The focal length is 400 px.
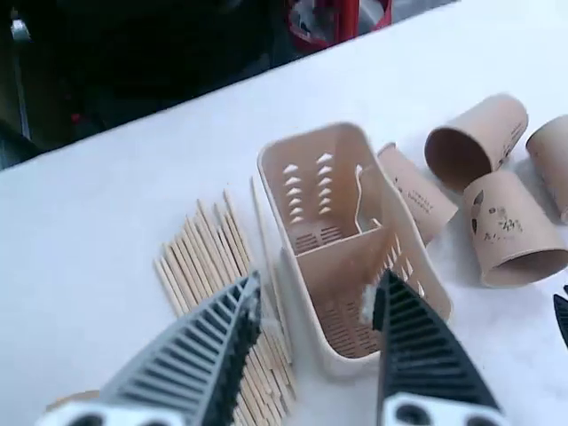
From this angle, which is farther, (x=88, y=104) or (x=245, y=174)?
(x=88, y=104)

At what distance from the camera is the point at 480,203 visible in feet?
1.13

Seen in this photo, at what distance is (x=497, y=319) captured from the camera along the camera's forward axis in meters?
0.36

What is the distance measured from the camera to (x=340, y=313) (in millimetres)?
366

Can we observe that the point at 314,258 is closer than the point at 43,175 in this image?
Yes

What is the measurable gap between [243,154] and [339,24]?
1.01 meters

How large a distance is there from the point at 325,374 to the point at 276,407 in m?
0.05

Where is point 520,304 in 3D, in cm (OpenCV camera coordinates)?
(21.2, 8.2, 36.2)

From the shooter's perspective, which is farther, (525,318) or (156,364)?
(525,318)

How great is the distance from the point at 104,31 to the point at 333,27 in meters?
0.91

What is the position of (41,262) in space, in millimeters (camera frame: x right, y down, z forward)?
(-251, 50, 415)

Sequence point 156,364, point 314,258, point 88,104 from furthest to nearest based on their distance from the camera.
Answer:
1. point 88,104
2. point 314,258
3. point 156,364

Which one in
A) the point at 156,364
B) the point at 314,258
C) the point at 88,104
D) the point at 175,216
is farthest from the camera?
the point at 88,104

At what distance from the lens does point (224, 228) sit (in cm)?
41.3

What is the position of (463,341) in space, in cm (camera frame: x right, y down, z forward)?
(15.5, 11.0, 34.9)

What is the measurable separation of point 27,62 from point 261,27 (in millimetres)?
795

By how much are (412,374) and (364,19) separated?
1.66 m

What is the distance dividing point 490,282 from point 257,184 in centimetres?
24.5

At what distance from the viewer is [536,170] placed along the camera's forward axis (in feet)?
1.38

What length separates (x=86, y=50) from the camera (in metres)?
0.66

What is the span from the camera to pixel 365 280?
1.203 feet

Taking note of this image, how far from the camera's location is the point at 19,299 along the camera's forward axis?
39.8 cm

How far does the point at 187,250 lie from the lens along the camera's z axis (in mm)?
402
